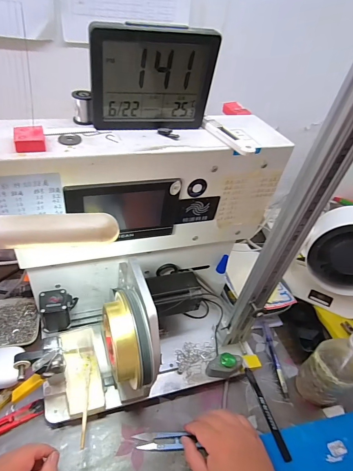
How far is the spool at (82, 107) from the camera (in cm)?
34.6
